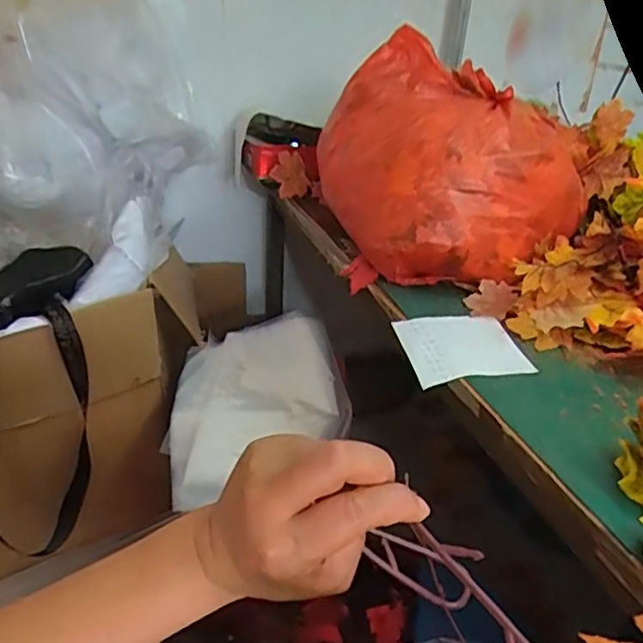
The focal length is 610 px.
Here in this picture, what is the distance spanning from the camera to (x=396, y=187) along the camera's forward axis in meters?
0.88

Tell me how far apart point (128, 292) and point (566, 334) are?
0.69 meters

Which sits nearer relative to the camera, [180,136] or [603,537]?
[603,537]

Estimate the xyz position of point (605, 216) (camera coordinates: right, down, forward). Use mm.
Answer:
(519, -192, 1123)

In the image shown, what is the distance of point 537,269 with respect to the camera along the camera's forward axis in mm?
811

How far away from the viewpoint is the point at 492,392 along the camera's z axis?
2.310 feet

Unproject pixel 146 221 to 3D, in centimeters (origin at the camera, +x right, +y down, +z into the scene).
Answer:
(-31.6, -18.1, 111.1)

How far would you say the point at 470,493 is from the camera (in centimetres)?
173.7

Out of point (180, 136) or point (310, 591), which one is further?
point (180, 136)

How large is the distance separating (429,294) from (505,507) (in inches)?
39.78

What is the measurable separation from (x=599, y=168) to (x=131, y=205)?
2.798ft

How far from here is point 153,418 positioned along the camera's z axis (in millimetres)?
1142

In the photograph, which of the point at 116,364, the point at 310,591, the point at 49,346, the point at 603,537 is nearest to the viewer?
the point at 310,591

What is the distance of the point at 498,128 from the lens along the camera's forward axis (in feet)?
2.92

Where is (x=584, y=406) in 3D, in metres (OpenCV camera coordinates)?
(0.282, 0.091, 0.658)

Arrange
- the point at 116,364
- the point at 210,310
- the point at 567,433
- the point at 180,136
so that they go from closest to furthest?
1. the point at 567,433
2. the point at 116,364
3. the point at 180,136
4. the point at 210,310

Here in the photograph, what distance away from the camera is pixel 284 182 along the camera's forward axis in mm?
1266

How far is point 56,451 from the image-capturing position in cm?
105.9

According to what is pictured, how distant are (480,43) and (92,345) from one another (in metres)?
1.15

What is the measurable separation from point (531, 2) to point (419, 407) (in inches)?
45.10

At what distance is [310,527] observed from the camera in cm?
28.6

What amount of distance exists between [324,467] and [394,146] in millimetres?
695
